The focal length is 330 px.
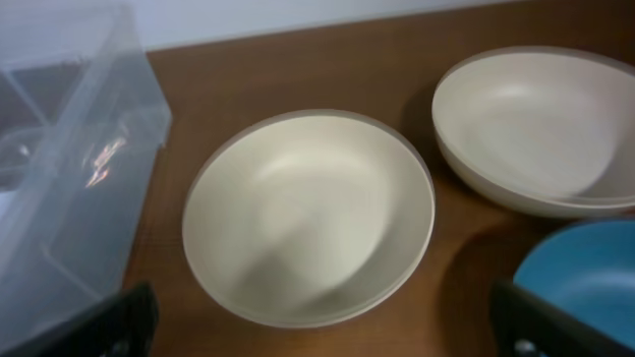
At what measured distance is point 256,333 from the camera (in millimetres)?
254

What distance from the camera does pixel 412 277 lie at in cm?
26.7

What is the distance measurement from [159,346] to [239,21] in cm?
48.3

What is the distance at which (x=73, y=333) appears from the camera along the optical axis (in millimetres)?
67

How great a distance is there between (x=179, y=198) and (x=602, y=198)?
1.300ft

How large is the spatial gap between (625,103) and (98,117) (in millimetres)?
467

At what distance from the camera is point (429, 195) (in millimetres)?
256

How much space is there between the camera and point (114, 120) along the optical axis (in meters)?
0.294

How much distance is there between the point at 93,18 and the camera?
0.349 m

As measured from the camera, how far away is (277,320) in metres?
0.243

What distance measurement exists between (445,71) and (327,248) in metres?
0.290

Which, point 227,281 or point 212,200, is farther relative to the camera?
point 212,200

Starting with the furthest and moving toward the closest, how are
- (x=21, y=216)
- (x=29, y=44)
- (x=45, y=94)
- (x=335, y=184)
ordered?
1. (x=45, y=94)
2. (x=29, y=44)
3. (x=335, y=184)
4. (x=21, y=216)

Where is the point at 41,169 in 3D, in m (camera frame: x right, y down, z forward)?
(-0.172, -0.006, 0.202)

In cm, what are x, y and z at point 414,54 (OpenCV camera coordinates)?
(13.6, -17.3, 46.1)

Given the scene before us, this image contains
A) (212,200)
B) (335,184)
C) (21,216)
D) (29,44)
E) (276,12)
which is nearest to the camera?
(21,216)

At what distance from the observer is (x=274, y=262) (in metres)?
0.289

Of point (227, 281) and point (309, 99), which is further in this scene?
point (309, 99)

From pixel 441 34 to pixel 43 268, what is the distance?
20.80 inches

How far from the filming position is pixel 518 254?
268 millimetres

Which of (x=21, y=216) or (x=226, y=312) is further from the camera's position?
(x=226, y=312)

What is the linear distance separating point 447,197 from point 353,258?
10.7 cm

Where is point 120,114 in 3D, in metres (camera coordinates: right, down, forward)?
(-0.184, -0.060, 0.305)
